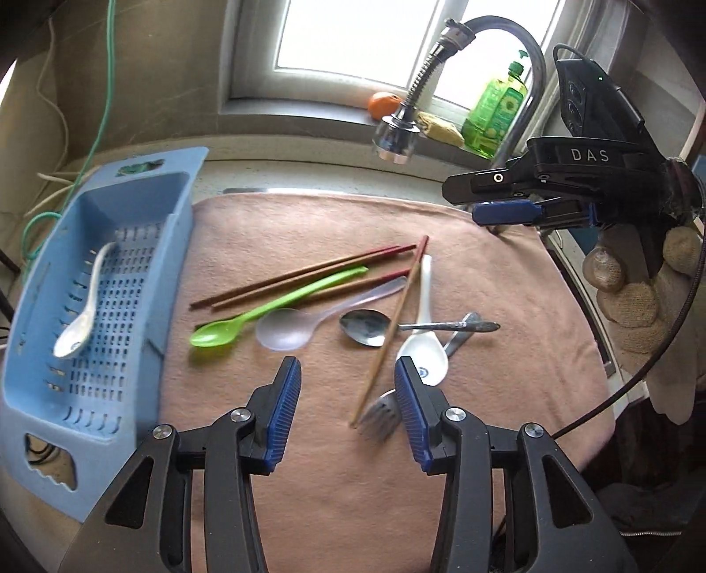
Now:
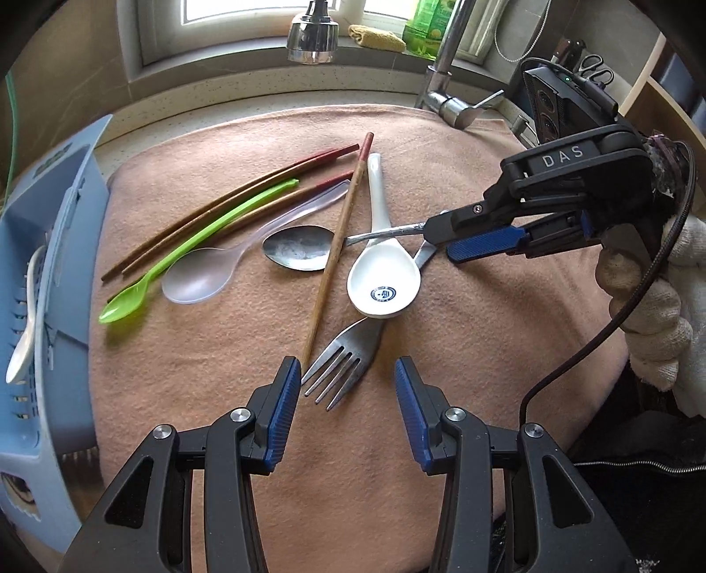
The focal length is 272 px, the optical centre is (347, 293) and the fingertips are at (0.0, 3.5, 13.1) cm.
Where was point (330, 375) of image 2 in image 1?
[374, 422]
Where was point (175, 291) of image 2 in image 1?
[264, 337]
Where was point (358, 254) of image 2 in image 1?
[405, 339]
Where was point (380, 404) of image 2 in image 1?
[403, 448]
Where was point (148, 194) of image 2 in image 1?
[238, 242]
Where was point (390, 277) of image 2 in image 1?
[425, 361]
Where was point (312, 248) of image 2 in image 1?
[373, 329]
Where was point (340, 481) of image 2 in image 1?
[366, 497]
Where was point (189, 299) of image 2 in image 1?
[275, 347]
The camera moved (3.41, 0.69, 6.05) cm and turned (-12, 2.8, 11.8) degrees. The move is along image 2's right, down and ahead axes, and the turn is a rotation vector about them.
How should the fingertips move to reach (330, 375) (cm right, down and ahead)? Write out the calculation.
Match in image 1: (374, 422)
Lens distortion: too large to triangulate
Depth by eye: about 14.0 cm
Right of the camera: about -0.9 cm
Down from the camera: about 4.4 cm
From the fingertips = (right, down, depth) - fingertips = (-0.9, 4.4, 14.0) - (0.0, 3.5, 13.1) = (-0.9, 0.9, 0.9) cm
Is that point where the fingertips would close? maybe
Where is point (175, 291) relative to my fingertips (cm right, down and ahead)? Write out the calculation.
Match in image 1: (264, 337)
Lens distortion: too large to triangulate
Depth by eye: about 13.8 cm
Right of the camera: about -10.3 cm
Down from the camera: about -0.1 cm
From the fingertips = (right, down, depth) - fingertips = (-10.3, -0.1, 13.8) - (0.0, 3.5, 13.1) = (-10.3, -3.6, 0.7) cm
Is that point where the fingertips would close? no
